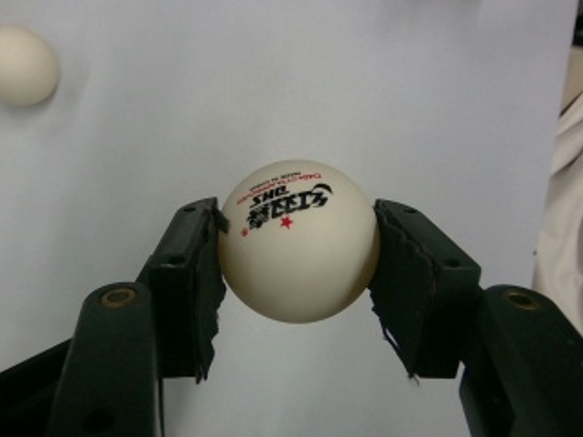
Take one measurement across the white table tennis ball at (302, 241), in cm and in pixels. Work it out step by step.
Actual size ≈ 3.3 cm
Opposite edges: (219, 241), (378, 241)
Size in the image = 378 − 219 = 159 px
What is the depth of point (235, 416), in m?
0.22
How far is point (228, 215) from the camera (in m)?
0.08
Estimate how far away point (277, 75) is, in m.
0.24
